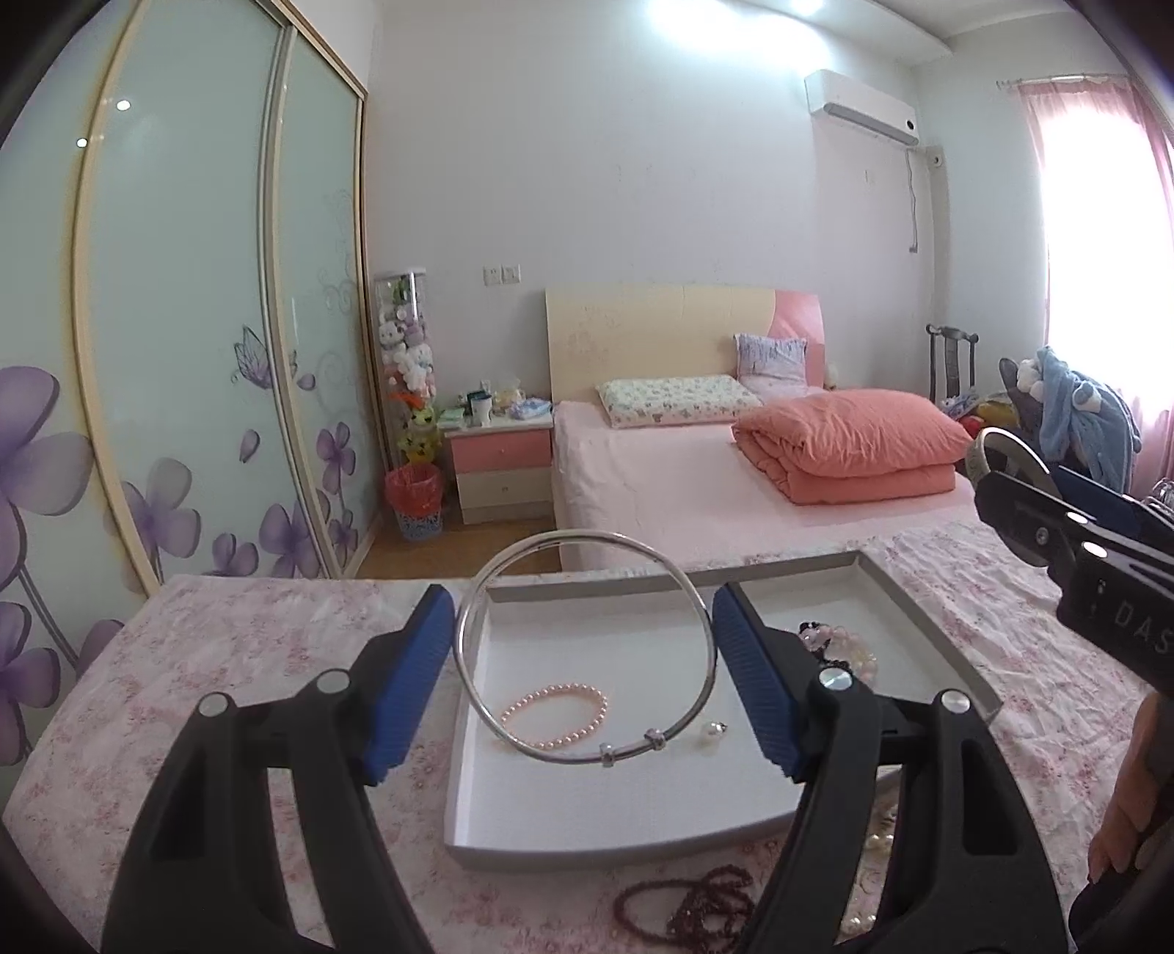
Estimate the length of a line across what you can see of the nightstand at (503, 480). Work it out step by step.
Real size ≈ 47.2 cm
Edges: (497, 416), (507, 520)
Size in pixels = √((507 − 497)² + (520 − 416)²) = 104 px
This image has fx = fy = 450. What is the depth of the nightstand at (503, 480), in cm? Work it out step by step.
Depth = focal length × real size / size in pixels = 450 × 47.2 / 104 = 204.2 cm
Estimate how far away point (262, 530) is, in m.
1.078
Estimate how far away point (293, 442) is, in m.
1.274
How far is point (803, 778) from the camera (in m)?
0.058
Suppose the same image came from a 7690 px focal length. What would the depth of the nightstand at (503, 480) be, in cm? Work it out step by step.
Depth = focal length × real size / size in pixels = 7690 × 47.2 / 104 = 3490.1 cm
